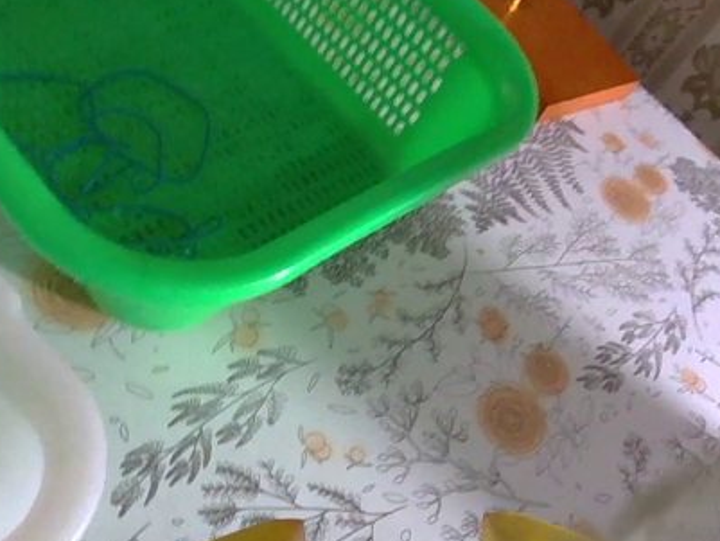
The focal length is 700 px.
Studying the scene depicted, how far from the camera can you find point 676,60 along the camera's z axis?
2.044 feet

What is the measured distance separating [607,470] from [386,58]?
0.854 feet

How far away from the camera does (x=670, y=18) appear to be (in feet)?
2.005

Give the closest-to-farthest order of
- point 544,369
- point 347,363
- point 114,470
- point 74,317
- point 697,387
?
point 114,470 → point 74,317 → point 347,363 → point 544,369 → point 697,387

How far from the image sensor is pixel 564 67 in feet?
1.737

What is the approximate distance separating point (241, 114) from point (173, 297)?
0.668ft

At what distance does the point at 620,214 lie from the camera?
48.1 centimetres

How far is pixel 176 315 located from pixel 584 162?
32.8 centimetres

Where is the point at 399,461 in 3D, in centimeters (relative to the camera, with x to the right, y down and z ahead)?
(1.9, 8.9, 32.3)

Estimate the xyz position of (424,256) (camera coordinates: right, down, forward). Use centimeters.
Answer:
(3.7, -0.8, 39.9)

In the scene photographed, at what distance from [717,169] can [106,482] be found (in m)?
0.508

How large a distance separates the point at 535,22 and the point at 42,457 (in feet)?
1.620

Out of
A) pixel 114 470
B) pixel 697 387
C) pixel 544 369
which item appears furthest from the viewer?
pixel 697 387

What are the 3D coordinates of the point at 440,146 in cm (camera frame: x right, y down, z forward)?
(4.6, -7.0, 39.9)

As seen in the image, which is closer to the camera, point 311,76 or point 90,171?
point 90,171

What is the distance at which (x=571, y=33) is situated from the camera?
1.833 feet

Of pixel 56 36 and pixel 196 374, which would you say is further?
pixel 56 36

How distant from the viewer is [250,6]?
45.5cm

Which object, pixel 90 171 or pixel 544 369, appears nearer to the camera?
pixel 90 171

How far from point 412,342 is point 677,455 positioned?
165 mm

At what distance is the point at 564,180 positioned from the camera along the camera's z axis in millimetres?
482

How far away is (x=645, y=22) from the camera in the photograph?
629 millimetres

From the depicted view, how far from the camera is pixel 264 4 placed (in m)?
0.451
